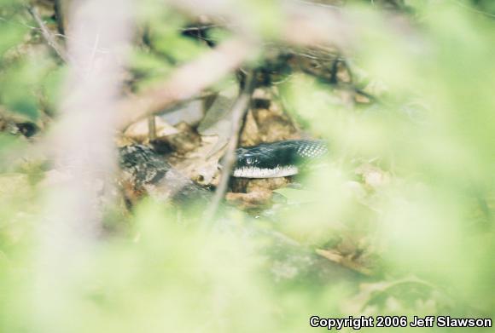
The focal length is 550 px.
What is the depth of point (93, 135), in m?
0.333
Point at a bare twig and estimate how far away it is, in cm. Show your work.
Location: (231, 145)
Edges: (209, 225), (252, 71)
Size in pixels = √((252 - 209)² + (225 - 71)²) = 160 px
Actual size ≈ 8.0 cm
Depth = focal length × actual size / size in pixels = 550 × 8.0 / 160 = 27.5 cm
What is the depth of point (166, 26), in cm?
37.2
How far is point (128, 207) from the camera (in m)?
0.343
